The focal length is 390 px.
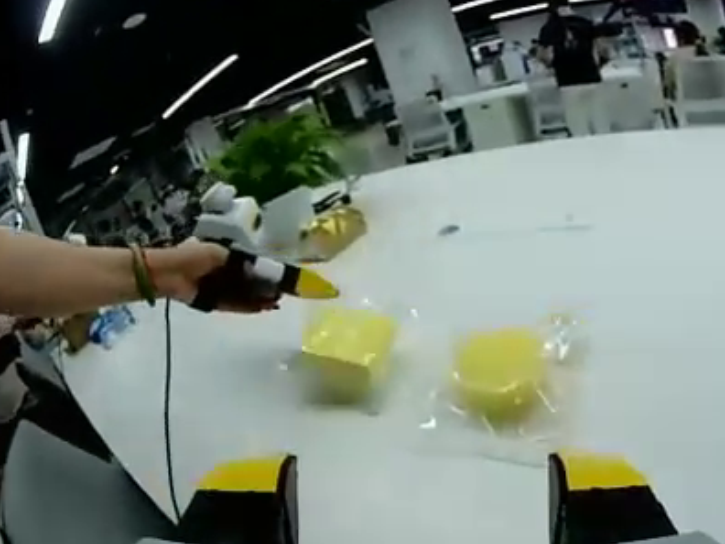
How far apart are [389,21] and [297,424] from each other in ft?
19.01

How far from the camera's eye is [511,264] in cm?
49.5

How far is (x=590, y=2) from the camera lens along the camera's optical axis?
379.4cm

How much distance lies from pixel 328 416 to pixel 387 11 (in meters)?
5.84

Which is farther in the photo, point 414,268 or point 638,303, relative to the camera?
point 414,268

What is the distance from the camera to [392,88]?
5116mm

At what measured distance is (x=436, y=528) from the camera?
227 mm

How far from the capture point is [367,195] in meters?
1.18

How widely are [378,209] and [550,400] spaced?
0.75 m

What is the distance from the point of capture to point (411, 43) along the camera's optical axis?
483.3 centimetres

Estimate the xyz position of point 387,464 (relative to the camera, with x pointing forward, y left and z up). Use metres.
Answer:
(0.298, -0.017, -0.162)

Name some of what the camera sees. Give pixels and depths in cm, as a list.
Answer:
- square silicone block [348,345]: 38.3 cm
- round silicone block [498,370]: 29.0 cm
- white table [713,279]: 29.3 cm

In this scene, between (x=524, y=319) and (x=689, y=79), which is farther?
(x=689, y=79)

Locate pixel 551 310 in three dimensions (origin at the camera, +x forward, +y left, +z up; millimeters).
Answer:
(382, -204, -41)

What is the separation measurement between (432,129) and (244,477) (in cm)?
362.7

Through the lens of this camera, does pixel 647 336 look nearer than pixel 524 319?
Yes

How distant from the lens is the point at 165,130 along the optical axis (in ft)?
16.07

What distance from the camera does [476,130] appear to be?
121.13 inches
